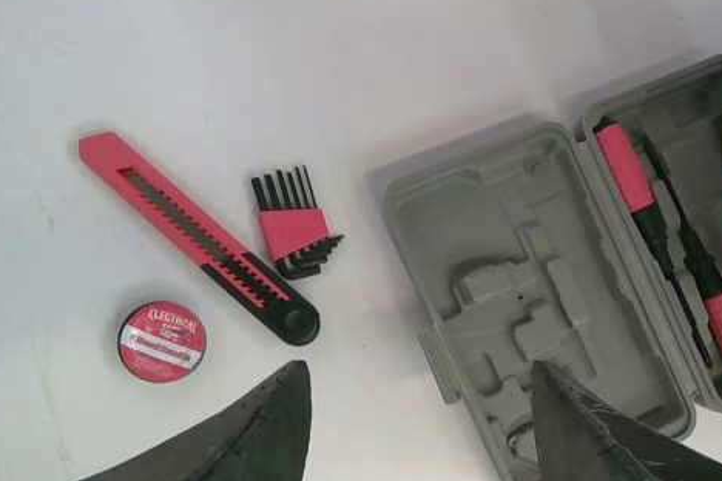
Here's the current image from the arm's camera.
From the hand's current position, the case at pixel [528, 262] is to the right.
From the hand's current position, the round red disc at pixel [162, 338] is to the left.
To be level with the case at pixel [528, 262], the gripper must still advance 6.3 inches.
